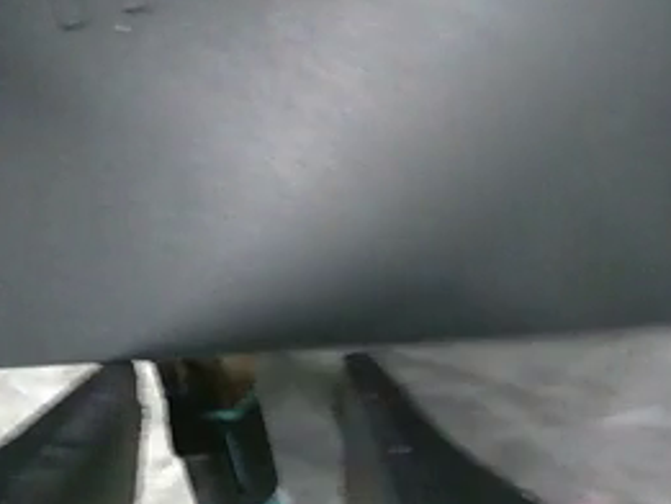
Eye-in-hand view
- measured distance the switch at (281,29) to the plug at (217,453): 0.063 m
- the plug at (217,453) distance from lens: 0.144 m
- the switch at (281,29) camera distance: 0.111 m
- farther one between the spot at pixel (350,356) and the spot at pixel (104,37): The spot at pixel (350,356)
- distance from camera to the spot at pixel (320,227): 0.117 m
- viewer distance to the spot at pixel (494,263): 0.111 m
